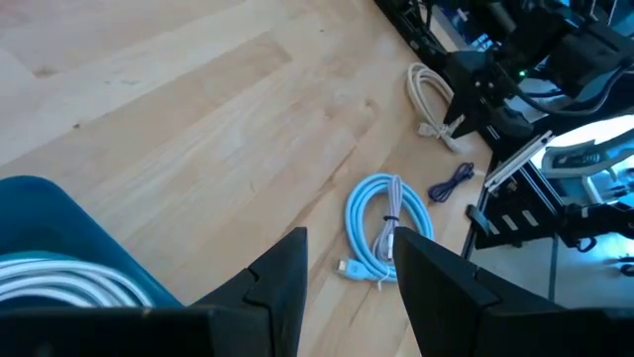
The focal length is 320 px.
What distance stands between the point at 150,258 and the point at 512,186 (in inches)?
28.07

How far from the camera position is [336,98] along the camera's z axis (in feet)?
1.49

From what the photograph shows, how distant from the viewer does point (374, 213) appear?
0.41 meters

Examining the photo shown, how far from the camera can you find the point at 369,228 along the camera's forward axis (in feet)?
1.31

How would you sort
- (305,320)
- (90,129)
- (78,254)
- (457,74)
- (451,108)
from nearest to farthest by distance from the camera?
(78,254) < (90,129) < (305,320) < (457,74) < (451,108)

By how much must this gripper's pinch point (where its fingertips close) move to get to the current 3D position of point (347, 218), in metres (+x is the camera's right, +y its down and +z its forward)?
(0.021, 0.023, 0.261)

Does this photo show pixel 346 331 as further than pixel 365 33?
No

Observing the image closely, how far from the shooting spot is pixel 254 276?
71 mm

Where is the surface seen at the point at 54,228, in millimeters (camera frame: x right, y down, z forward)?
(-183, 32, 219)

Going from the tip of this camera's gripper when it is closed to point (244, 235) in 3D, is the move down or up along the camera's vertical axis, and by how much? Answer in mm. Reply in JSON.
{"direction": "down", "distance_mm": 33}

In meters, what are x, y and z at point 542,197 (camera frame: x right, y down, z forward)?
(0.480, 0.034, 0.685)

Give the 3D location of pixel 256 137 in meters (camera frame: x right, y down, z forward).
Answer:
(-0.070, -0.049, 0.356)

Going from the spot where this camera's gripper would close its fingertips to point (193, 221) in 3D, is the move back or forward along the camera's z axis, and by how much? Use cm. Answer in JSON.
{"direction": "forward", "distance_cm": 17.9}

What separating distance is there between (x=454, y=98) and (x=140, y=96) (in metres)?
0.46

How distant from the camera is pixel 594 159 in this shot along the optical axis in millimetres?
2008

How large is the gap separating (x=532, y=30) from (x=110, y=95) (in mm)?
496

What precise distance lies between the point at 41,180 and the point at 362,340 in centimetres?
31.1

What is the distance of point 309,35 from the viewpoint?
46.9cm

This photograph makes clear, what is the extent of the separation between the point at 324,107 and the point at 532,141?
428 mm

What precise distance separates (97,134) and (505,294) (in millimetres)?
311

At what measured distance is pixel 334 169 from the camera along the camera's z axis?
40.4 centimetres

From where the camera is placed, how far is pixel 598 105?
497 millimetres

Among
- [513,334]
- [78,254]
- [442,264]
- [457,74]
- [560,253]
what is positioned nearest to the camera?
[513,334]

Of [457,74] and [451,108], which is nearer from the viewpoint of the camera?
[457,74]

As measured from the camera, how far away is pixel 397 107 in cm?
53.0

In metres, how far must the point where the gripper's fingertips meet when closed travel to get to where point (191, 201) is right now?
0.22
